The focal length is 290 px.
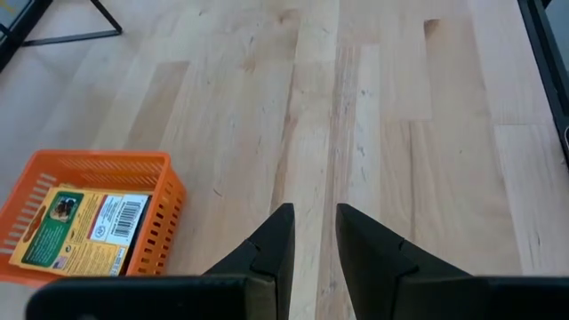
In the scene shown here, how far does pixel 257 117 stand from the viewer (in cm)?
30.8

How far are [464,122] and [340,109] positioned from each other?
111mm

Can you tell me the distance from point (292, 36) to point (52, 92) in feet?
1.157

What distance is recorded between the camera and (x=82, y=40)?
0.453 meters

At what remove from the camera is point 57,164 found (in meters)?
0.277

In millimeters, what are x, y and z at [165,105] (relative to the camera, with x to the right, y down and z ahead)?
(-146, -70, 347)

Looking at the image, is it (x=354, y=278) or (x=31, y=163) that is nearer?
(x=354, y=278)

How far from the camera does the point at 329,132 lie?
0.280 metres

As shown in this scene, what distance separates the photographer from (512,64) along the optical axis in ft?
0.888

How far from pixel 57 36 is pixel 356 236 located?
61.1cm

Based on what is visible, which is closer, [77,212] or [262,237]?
[262,237]

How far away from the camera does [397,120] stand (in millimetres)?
271

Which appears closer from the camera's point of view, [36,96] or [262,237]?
[262,237]

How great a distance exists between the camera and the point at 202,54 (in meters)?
0.374

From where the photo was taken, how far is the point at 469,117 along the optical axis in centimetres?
25.6

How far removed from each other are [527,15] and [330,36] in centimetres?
20.0

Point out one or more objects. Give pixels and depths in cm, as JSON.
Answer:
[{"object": "yellow-and-green crayon box", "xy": [84, 228], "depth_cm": 23.7}]

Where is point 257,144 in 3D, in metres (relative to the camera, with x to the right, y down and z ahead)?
(-0.030, -0.019, 0.293)
